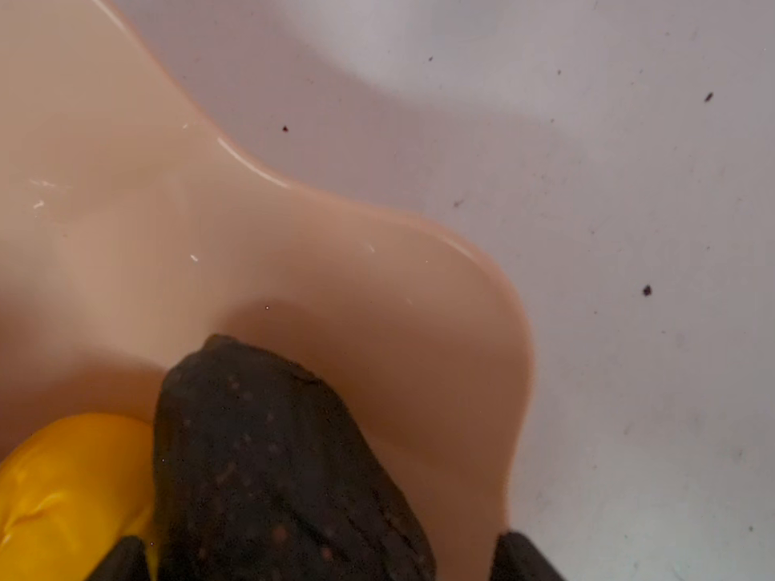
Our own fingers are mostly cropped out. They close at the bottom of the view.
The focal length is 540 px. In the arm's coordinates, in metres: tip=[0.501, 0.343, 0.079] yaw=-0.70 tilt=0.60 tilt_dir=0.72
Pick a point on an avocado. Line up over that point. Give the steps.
Avocado: pixel (280, 510)
Where the gripper would land: (312, 563)
Offset right in the image ≈ -0.006 m
Offset up in the image ≈ 0.010 m
Image right, in the arm's axes = (cos(yaw), sin(yaw)) = (cos(-0.70), sin(-0.70)) = (0.765, -0.644)
Image up, in the arm's axes = (-sin(yaw), cos(yaw)) = (0.644, 0.765)
Move = offset right · image right + offset up · image up = -0.006 · (0.765, -0.644) + 0.010 · (0.644, 0.765) = (0.002, 0.012) m
Goal = tip + move = (0.501, 0.343) + (0.002, 0.012) = (0.503, 0.355) m
Length of the move = √(0.002² + 0.012²) = 0.012 m
Lined up already (within 0.02 m)? 0.012 < 0.02, so yes
